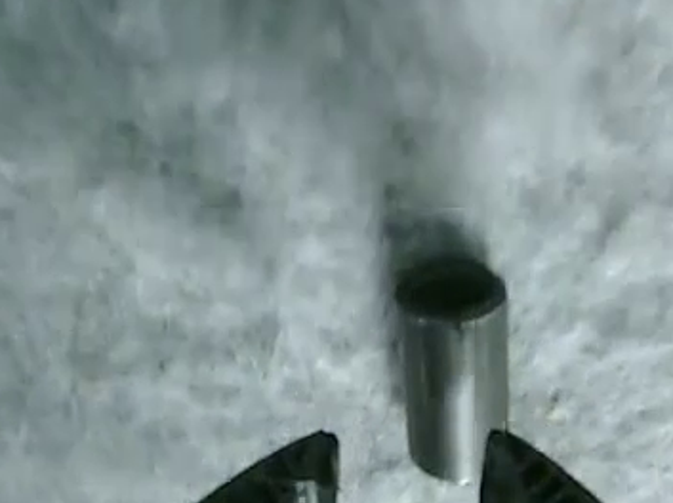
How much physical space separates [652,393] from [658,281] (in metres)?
0.022

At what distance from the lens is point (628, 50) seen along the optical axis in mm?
120

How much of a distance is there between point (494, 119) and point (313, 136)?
2.8cm

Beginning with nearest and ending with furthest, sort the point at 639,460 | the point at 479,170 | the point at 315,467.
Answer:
the point at 315,467 < the point at 479,170 < the point at 639,460

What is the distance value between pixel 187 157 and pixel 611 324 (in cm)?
7.4

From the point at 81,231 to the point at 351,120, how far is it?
50mm

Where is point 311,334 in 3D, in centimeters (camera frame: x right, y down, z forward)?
(-0.4, 1.4, 15.0)

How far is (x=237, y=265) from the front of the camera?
146mm

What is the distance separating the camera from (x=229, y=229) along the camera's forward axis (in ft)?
0.469

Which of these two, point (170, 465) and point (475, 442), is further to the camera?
point (170, 465)

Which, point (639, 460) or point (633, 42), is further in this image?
point (639, 460)

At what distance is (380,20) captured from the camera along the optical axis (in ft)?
0.406

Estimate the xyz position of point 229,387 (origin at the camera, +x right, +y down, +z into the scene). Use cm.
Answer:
(-1.9, 2.5, 15.7)

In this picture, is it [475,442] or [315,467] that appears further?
[475,442]

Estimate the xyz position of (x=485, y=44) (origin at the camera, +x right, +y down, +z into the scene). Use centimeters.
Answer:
(2.1, -2.9, 12.3)

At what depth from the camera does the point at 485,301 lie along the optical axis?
0.132 metres

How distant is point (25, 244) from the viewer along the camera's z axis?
0.492 ft

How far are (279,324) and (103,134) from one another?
42 mm

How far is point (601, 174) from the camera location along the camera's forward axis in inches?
5.08

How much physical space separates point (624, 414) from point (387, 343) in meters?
0.044

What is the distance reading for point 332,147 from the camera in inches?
5.26

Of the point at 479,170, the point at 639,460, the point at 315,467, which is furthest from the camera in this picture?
the point at 639,460

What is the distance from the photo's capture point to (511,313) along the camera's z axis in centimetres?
14.3
